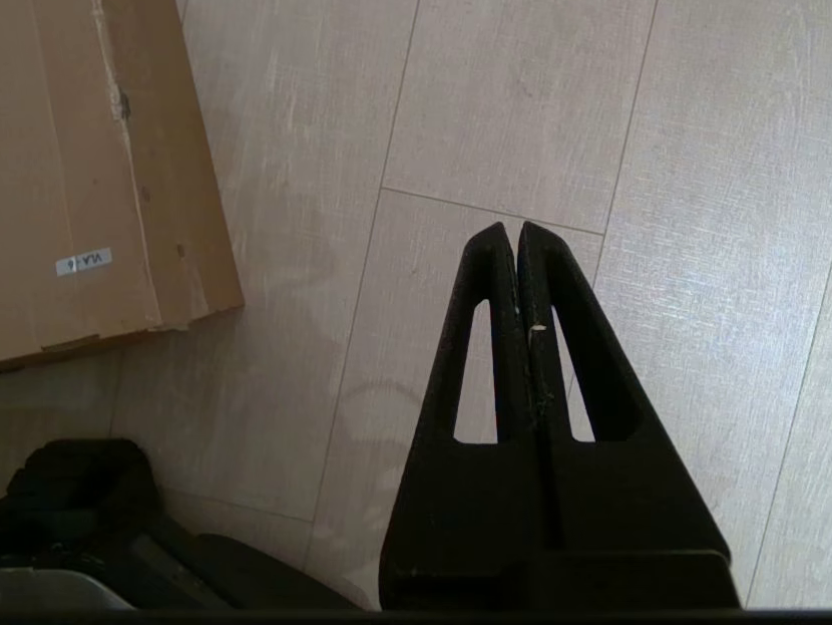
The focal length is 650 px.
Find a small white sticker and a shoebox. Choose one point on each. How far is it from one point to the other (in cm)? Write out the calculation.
Small white sticker: pixel (90, 260), depth ≈ 47.2 cm
Shoebox: pixel (23, 245), depth ≈ 47.5 cm
Gap across the image ≈ 5.4 cm
Depth gap = 47.5 - 47.2 = 0.3 cm
Distance = √(gap across the image² + depth gap²) = √(5.4² + 0.3²) = 5.4 cm
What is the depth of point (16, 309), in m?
0.474
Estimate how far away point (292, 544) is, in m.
0.609
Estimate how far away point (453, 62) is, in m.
0.599
